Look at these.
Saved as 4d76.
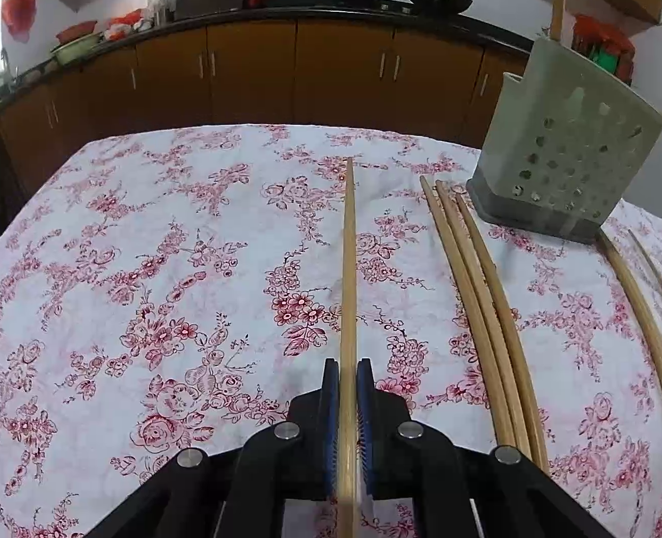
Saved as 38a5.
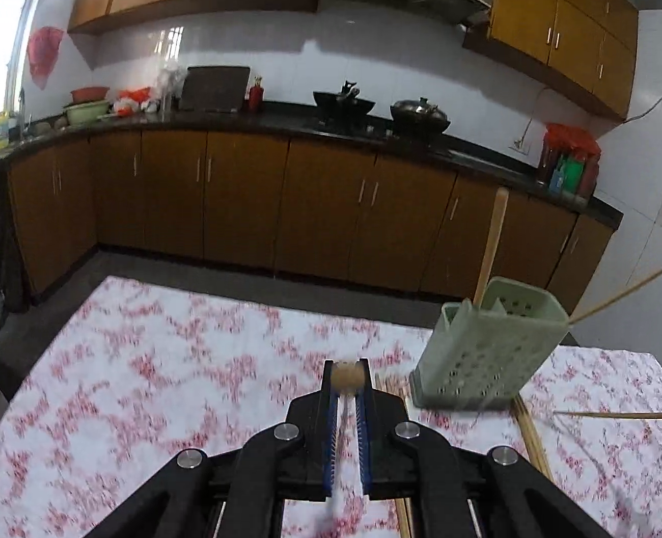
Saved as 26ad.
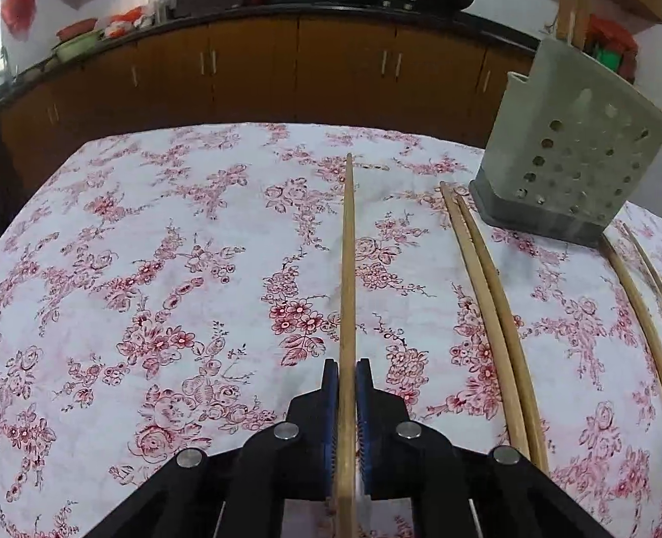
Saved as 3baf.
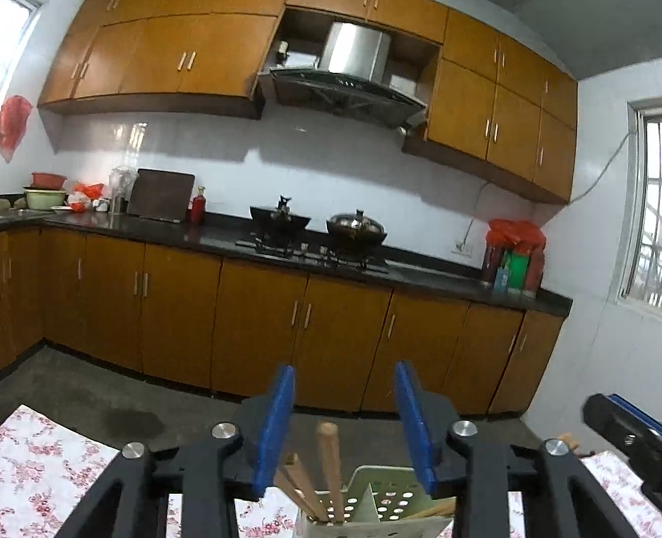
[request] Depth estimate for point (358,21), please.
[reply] Somewhere near 135.4 cm.
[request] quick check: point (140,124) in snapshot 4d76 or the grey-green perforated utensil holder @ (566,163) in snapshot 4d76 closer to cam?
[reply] The grey-green perforated utensil holder @ (566,163) in snapshot 4d76 is in front.
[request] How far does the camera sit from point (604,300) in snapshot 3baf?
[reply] Looks like 124.9 cm.
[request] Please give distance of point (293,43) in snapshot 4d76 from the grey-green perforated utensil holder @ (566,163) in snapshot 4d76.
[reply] That's roughly 124.2 cm.
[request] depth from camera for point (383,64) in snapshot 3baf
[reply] 146.2 cm or so.
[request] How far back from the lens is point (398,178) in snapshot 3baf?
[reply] Point (398,178) in snapshot 3baf sits about 188.5 cm away.
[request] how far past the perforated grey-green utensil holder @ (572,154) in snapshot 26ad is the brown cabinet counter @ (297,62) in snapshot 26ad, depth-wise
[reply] About 93.3 cm.
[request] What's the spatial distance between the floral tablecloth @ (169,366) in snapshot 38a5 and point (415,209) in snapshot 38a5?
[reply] 130.7 cm or so.
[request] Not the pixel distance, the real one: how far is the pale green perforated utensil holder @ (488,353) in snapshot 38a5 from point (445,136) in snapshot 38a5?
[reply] roughly 181.9 cm
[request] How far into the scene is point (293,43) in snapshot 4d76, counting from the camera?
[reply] 102.5 cm, roughly.
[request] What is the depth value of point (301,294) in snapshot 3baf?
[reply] I'd say 136.0 cm.
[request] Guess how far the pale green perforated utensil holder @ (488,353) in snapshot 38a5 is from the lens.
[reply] I'd estimate 26.5 cm.
